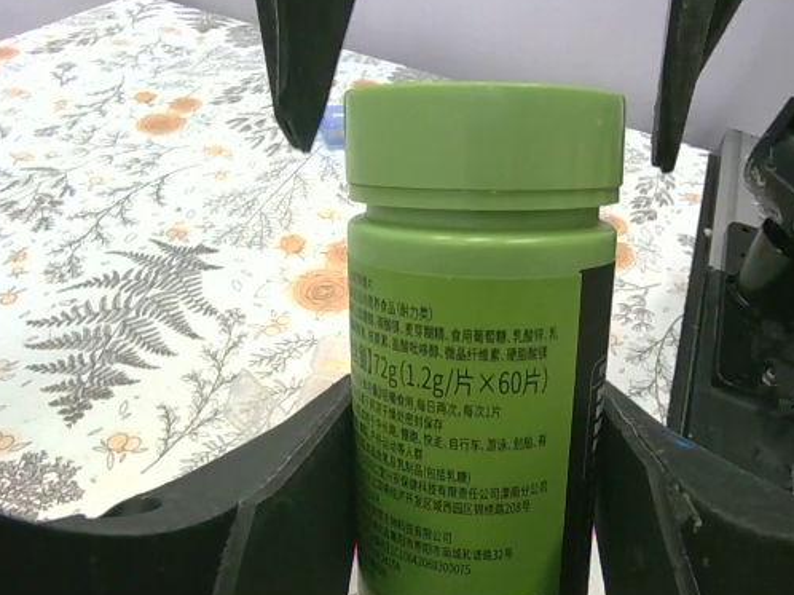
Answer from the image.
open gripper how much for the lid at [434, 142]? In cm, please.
1.8 centimetres wide.
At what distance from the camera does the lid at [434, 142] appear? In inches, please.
Somewhere near 3.6 inches.
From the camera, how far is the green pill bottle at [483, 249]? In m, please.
About 0.093 metres.
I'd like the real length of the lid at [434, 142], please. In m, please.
I'd put the lid at [434, 142] at 0.045 metres.
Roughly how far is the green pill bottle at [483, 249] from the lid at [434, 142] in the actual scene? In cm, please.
The distance is about 1.7 centimetres.
